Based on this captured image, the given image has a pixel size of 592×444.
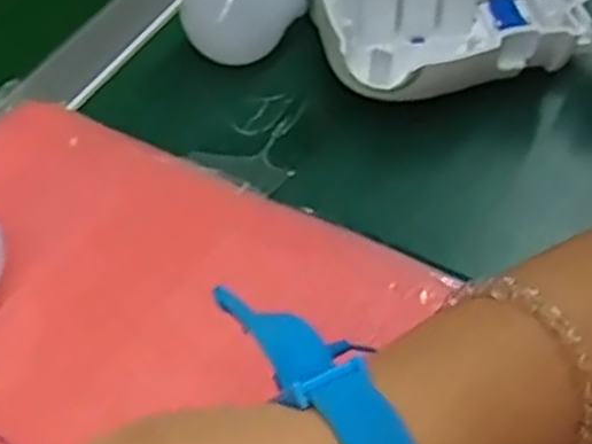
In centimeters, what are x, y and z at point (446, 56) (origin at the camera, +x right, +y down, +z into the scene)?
(8.2, -8.9, 43.9)

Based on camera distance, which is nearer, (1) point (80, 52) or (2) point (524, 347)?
(2) point (524, 347)

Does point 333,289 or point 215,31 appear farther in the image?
point 215,31

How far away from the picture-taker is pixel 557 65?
455mm

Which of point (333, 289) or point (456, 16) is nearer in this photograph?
point (333, 289)

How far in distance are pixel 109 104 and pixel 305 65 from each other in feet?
0.38

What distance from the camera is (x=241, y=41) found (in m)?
0.47

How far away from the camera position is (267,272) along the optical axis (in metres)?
0.39

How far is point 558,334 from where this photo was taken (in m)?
0.26

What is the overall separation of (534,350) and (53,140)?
281 mm

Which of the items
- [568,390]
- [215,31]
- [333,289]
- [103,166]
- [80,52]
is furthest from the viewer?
[80,52]

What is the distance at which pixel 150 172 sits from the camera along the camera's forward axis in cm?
42.3

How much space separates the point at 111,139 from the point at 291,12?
0.429 ft

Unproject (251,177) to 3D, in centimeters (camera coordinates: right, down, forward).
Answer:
(-2.4, -2.4, 43.8)

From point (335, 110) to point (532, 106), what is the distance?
0.12 m

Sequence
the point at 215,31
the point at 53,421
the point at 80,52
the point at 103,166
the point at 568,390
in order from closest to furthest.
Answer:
the point at 568,390, the point at 53,421, the point at 103,166, the point at 215,31, the point at 80,52

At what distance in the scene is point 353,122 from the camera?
0.47 meters

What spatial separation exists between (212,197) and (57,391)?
11.8 centimetres

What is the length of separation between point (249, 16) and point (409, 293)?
7.45 inches

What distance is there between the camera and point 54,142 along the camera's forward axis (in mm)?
432

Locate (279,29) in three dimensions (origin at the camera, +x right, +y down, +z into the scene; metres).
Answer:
(-0.010, -0.113, 0.476)

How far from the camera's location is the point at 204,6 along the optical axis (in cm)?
46.3

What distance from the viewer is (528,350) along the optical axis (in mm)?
260
